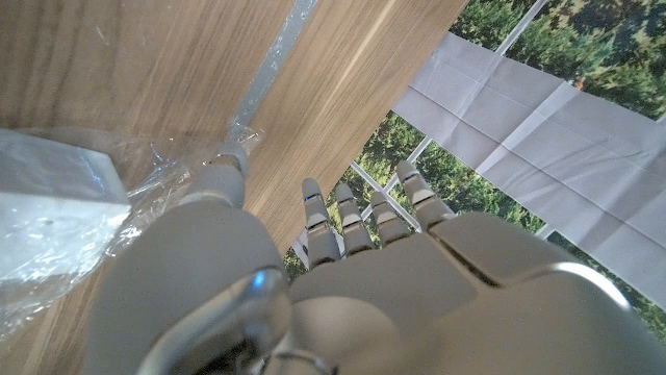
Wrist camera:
Between the wrap at (157, 177) and the surface at (418, 16), which is nearer the lens?
The wrap at (157, 177).

Between the surface at (182, 149) and the surface at (537, 198), which is nearer the lens?
The surface at (182, 149).

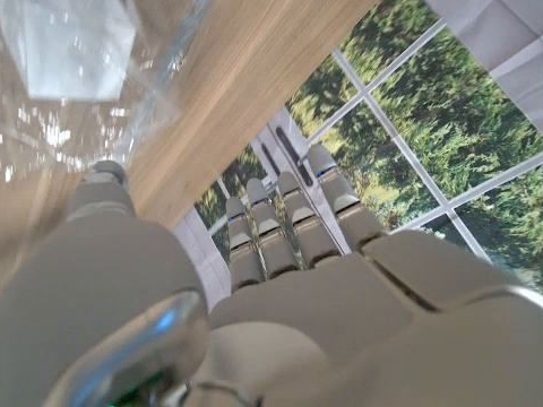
Between the surface at (441, 227) and the box at (66, 45), which is nearer the lens?
The box at (66, 45).

Between the surface at (169, 94) and the surface at (1, 53), which is nearer the lens?
The surface at (1, 53).

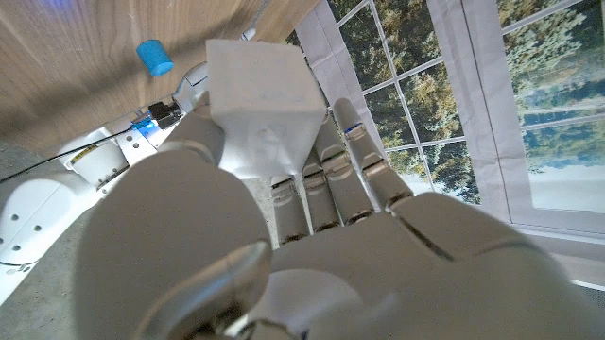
Between the surface at (324, 30) and the small blue ball at (154, 57), which is nearer the lens?
The small blue ball at (154, 57).

Between the surface at (61, 144) and the surface at (437, 144), which is nearer the lens?
The surface at (61, 144).

